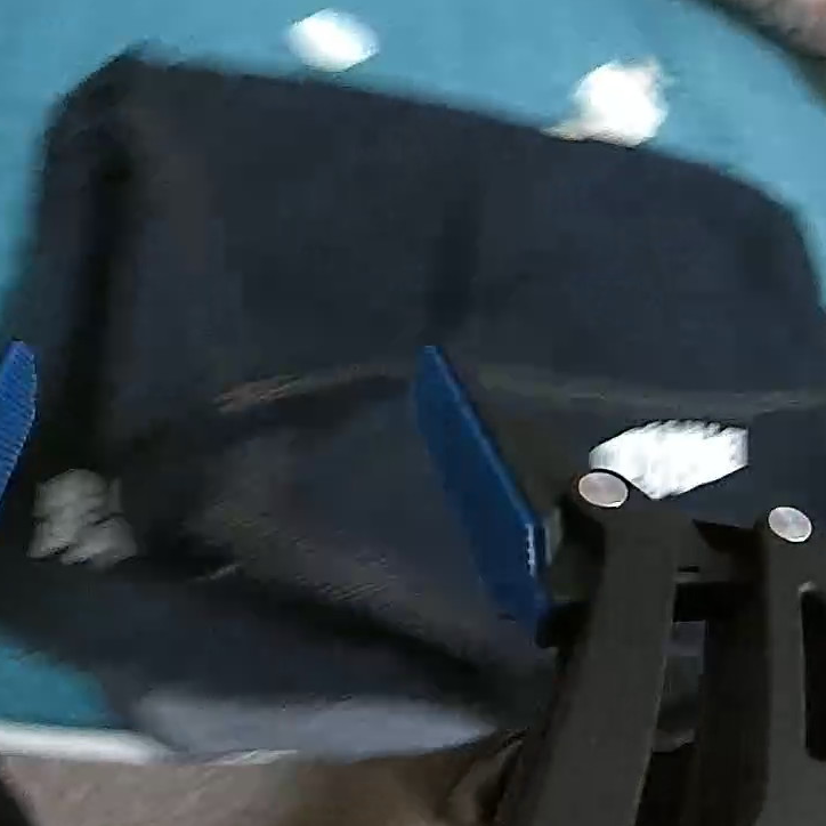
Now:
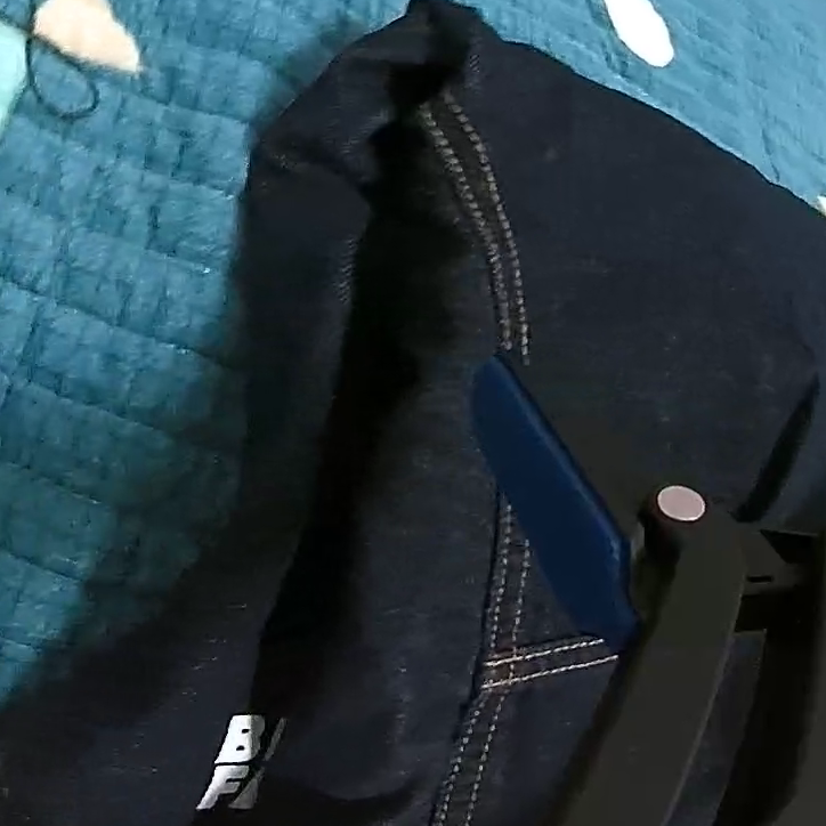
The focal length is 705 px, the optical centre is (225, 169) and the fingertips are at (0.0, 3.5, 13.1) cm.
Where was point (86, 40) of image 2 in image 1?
out of view
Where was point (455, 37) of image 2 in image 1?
[128, 69]
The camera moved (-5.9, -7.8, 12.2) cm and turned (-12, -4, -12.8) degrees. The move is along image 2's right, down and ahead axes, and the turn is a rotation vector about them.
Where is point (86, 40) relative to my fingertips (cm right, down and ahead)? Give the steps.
In image 1: out of view, so can't triangulate
Depth: about 18.0 cm
Right of the camera = (x - centre x) * depth / focal length = (86 - 225) * 18.0 / 705 = -3.5 cm
Down from the camera = (y - centre y) * depth / focal length = (40 - 169) * 18.0 / 705 = -3.3 cm
From the fingertips = (right, down, depth) - fingertips = (-3.5, -3.3, 18.0) - (0.0, 3.5, 13.1) = (-3.5, -6.8, 4.9) cm
Would the fingertips close on that exact spot? no
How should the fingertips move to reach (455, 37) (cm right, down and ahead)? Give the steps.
In image 1: (128, 69)
Lens distortion: small
Without the rotation = (128, 69) rotated by (12, 4, 12.8) degrees = (216, -101)
Shift in x = 216 - 455 = -239 px
Pixels from centre = 216 - 225 = -9 px
Depth = (focal length * move right - pixels from centre * move ahead) / shift = (705 * (-5.9) - (-9) * 12.2) / (-239) = (-4159.5 - (-109.8)) / (-239) = -4049.7 / (-239) = 16.9 cm
Right of the camera: about 5.8 cm
Down from the camera: about -3.3 cm
From the fingertips = (right, down, depth) - fingertips = (5.8, -3.3, 16.9) - (0.0, 3.5, 13.1) = (5.8, -6.8, 3.8) cm
Would the fingertips close on that exact spot? no
